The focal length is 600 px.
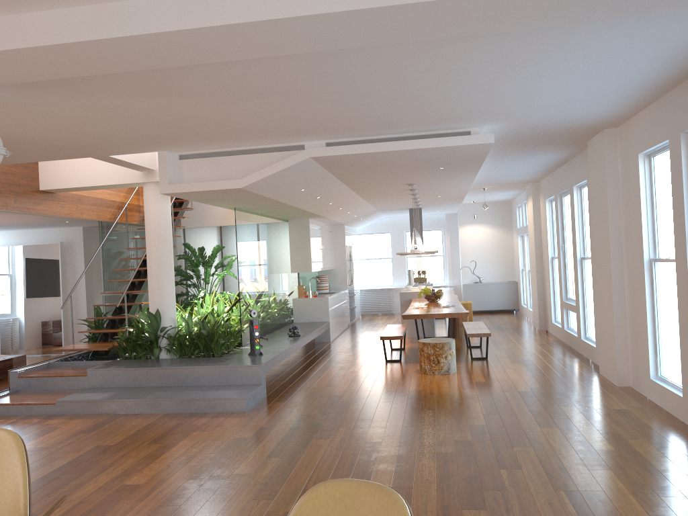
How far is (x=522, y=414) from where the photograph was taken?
537cm

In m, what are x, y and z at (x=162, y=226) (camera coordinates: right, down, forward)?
(-2.28, -0.40, 7.46)

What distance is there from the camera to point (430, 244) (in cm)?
1576

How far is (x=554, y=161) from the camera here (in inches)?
331

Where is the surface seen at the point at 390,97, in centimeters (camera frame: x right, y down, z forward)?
(35, -123, 458)

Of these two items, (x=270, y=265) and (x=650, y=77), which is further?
(x=270, y=265)

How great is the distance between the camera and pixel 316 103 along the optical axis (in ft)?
15.2

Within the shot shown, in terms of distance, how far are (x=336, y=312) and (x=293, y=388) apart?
4.63 meters

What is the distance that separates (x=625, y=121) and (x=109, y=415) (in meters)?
6.00

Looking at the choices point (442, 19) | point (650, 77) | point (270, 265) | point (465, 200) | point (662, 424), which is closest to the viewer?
point (442, 19)

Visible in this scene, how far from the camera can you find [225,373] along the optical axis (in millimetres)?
6643

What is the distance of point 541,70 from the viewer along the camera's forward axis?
4.09 meters

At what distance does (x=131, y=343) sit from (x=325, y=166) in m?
3.31

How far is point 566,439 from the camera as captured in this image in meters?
4.61

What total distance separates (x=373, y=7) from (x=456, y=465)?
9.99 ft

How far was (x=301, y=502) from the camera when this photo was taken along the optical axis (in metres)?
2.01

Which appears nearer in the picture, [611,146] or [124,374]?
[611,146]

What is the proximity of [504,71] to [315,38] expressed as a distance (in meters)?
1.60

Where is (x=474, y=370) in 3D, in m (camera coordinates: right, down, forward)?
(1.64, 1.42, 7.51)

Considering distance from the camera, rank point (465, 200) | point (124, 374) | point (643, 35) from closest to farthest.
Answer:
point (643, 35) → point (124, 374) → point (465, 200)

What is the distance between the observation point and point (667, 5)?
2876 mm

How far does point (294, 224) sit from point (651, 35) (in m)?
7.95

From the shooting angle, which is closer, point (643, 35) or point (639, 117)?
point (643, 35)
